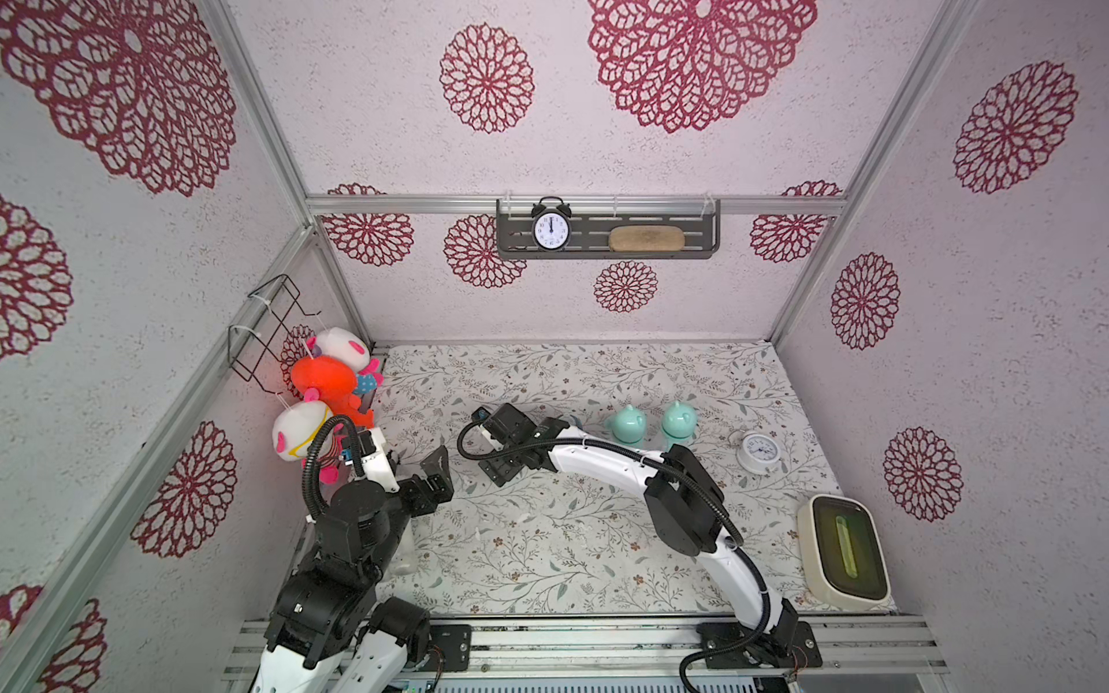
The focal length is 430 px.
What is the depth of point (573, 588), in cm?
82.4
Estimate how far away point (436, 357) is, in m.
1.216
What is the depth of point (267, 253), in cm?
84.8
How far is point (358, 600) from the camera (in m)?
0.459
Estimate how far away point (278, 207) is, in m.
0.889
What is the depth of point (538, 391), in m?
1.133
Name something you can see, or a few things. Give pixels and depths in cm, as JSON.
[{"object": "black alarm clock", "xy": [551, 228], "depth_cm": 91.2}, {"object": "white pink plush", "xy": [344, 345], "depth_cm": 95.5}, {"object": "white sterilizer box", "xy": [846, 568], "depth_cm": 78.7}, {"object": "black wire basket", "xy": [280, 294], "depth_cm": 84.2}]
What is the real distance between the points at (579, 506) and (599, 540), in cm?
8.5
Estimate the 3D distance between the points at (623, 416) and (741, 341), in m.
0.602
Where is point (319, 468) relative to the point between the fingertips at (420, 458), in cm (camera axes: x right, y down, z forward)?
-8.4, -1.2, -14.1
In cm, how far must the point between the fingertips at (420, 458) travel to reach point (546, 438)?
20.2
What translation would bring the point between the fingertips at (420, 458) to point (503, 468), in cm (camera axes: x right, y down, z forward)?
11.3, 4.8, 16.2
